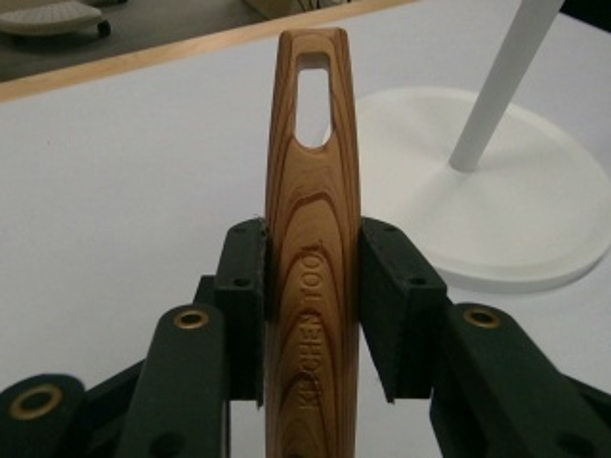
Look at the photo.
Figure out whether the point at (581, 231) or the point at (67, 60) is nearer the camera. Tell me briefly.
The point at (581, 231), I think.
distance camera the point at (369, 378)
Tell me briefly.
Its depth is about 213 millimeters.
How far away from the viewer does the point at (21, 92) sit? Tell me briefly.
Approximately 382 millimeters.
